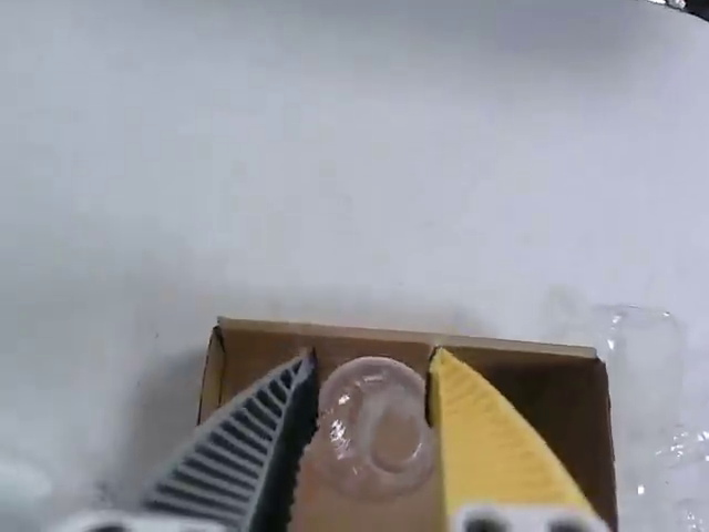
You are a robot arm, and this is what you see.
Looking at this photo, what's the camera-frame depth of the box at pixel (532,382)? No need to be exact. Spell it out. Nine inches
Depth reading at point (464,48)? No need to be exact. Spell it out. Twelve inches
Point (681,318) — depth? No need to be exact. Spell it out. Eleven inches
